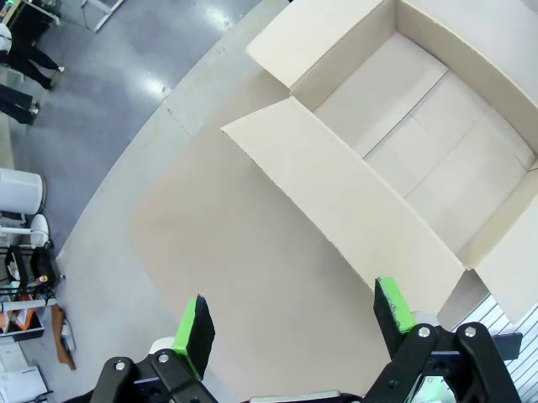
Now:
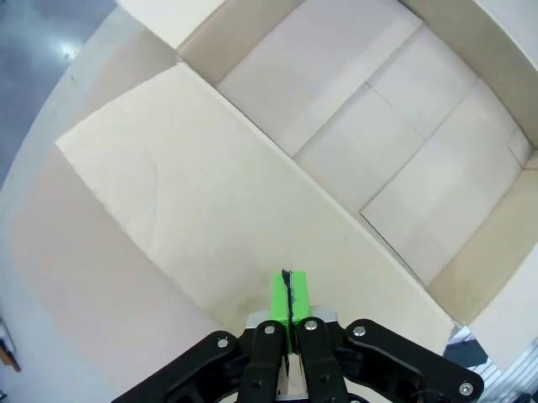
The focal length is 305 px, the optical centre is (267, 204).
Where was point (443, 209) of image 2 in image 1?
[464, 200]
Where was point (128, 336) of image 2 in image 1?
[224, 292]
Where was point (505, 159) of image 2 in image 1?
[512, 164]
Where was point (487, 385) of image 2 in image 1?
[518, 385]
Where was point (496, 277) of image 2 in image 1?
[496, 237]
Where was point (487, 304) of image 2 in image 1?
[488, 252]
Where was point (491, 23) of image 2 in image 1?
[486, 64]
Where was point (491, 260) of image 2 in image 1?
[495, 229]
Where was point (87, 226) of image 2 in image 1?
[207, 206]
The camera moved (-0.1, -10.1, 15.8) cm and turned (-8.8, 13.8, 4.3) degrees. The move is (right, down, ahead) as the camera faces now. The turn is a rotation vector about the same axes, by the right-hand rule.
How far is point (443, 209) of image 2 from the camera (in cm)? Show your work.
In image 1: (464, 200)
Lens distortion: too large to triangulate
Estimated depth ≈ 31.3 cm
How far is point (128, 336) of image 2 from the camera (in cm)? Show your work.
In image 1: (224, 292)
Lens distortion: too large to triangulate
Estimated depth ≈ 38.9 cm
